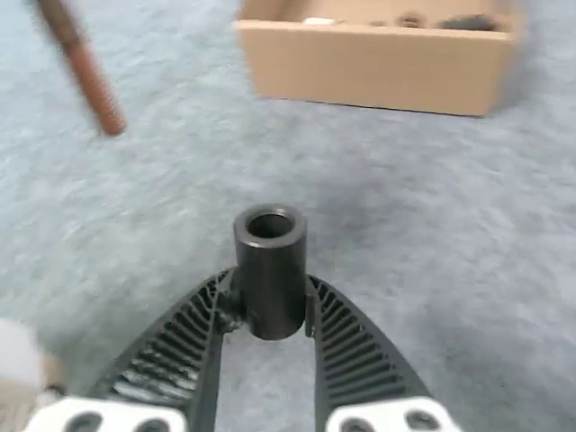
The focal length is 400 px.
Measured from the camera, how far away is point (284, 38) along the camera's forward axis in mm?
289

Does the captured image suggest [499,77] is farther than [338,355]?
Yes

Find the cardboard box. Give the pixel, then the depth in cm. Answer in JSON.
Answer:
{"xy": [378, 63], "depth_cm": 29.2}

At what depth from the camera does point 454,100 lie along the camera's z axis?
0.30 m

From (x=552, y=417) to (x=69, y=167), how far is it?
362 mm

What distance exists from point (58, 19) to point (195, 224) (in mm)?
178

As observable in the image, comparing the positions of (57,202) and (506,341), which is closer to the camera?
(506,341)

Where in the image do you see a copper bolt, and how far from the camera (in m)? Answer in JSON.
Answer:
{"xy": [85, 73], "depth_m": 0.135}

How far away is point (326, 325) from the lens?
107mm

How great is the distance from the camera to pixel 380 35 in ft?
0.89

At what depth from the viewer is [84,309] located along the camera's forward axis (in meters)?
0.26

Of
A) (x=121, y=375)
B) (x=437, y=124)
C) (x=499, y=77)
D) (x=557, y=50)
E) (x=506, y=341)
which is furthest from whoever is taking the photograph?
(x=557, y=50)

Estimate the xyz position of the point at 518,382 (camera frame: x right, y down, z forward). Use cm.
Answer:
(11.5, 8.6, 21.2)

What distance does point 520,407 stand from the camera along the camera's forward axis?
20.6 cm

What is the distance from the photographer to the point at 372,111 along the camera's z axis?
0.32 metres

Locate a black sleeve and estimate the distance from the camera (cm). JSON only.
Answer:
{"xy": [271, 261], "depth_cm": 11.0}

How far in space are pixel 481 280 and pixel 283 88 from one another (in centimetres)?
20.6

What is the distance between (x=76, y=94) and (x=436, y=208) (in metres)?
0.33

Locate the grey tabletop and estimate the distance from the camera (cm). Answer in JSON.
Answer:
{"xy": [450, 226], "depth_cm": 26.1}

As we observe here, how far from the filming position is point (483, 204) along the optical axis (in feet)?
0.87

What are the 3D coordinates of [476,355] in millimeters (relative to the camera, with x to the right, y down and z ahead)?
(97, 76, 220)
